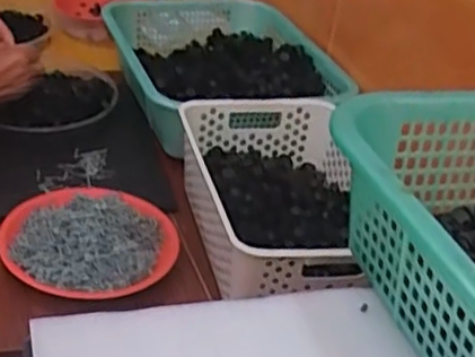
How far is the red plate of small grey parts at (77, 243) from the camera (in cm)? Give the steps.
Edges: (0, 243), (180, 243)
Actual size ≈ 20.4 cm
Size in the image = 180 - 0 = 180 px
Focal length ≈ 750 px
Distance from the camera = focal length * actual size / size in the image = 750 * 20.4 / 180 = 85.0 cm
